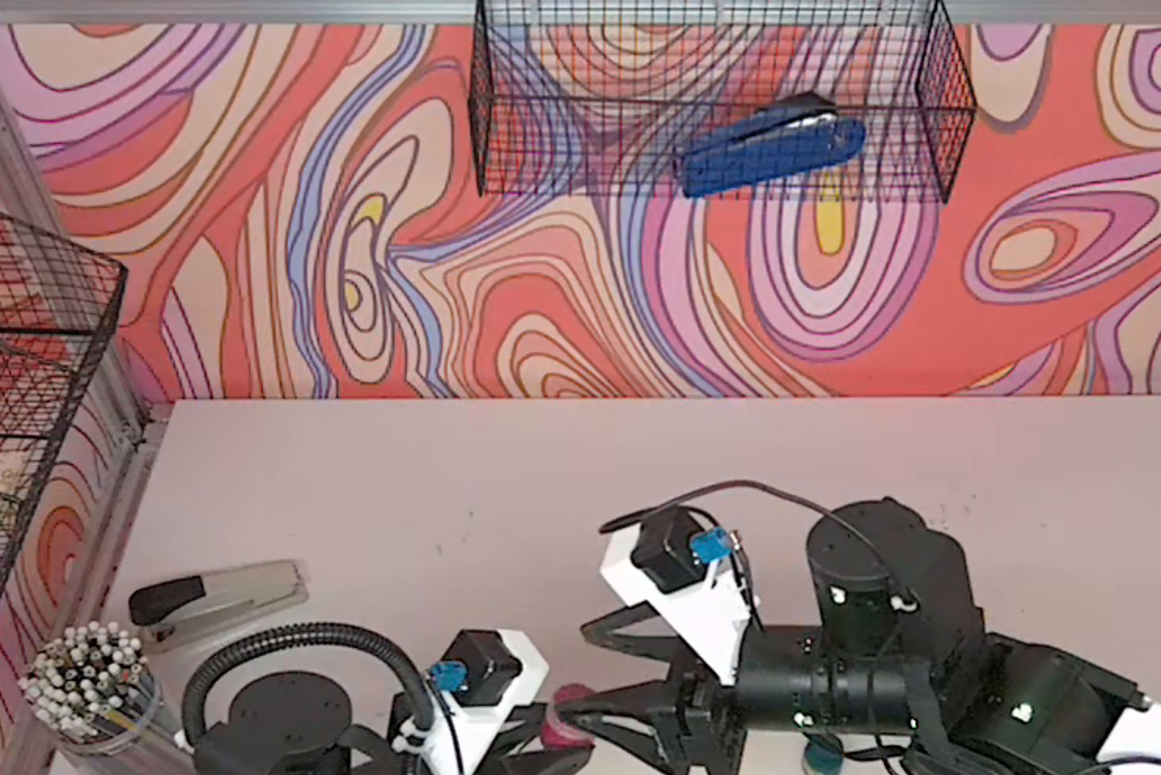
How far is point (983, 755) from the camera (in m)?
0.522
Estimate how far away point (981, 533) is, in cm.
112.3
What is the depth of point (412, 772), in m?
0.596
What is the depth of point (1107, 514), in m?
1.142
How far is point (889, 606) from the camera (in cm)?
51.3
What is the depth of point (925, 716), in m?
0.534
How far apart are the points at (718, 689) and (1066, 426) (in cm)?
80.9
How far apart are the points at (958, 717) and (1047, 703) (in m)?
0.043
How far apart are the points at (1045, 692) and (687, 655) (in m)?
0.171
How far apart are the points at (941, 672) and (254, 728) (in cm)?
32.0
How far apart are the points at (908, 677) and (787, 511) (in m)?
0.108
